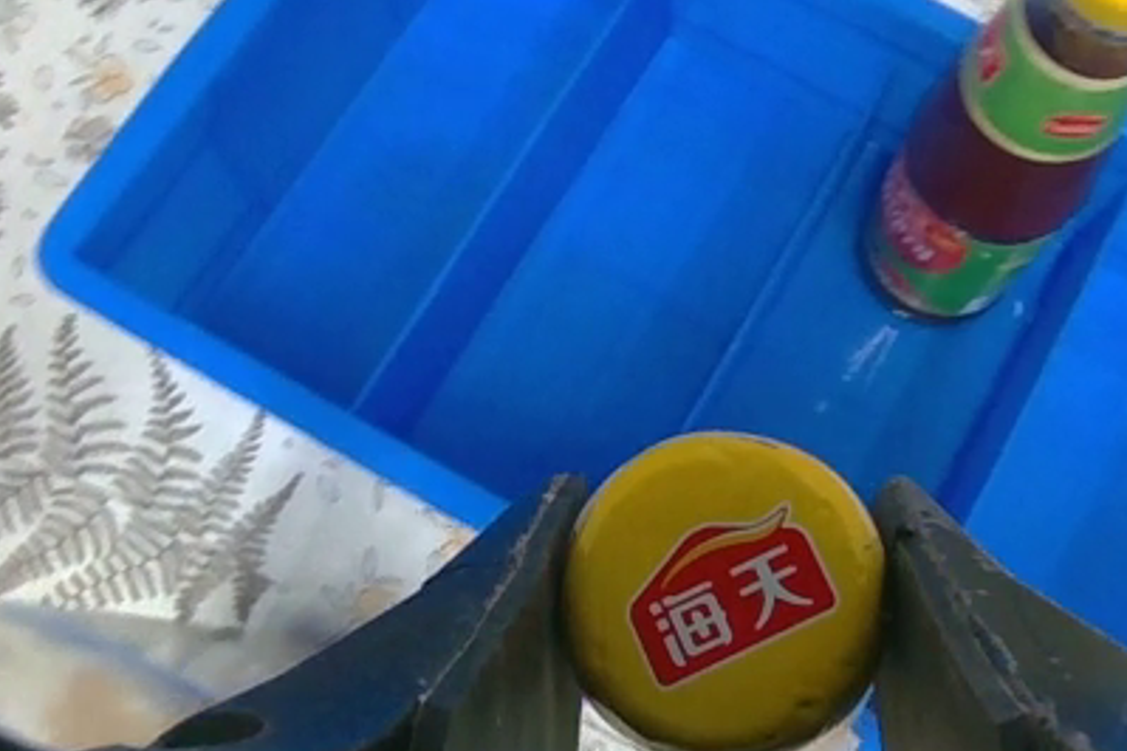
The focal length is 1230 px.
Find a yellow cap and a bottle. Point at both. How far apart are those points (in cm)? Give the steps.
Yellow cap: at (727, 546), depth: about 11.9 cm
Bottle: at (1018, 125), depth: about 28.5 cm
Gap across the image: about 9.8 cm
Depth gap = 28.5 - 11.9 = 16.6 cm
Straight-line distance = sqrt(gap across the image^2 + depth gap^2) = sqrt(9.8^2 + 16.6^2) = 19.3 cm
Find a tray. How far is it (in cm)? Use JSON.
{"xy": [377, 249], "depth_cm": 41.2}
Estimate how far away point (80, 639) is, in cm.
37.5
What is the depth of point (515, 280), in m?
0.410
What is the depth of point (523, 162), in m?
0.364
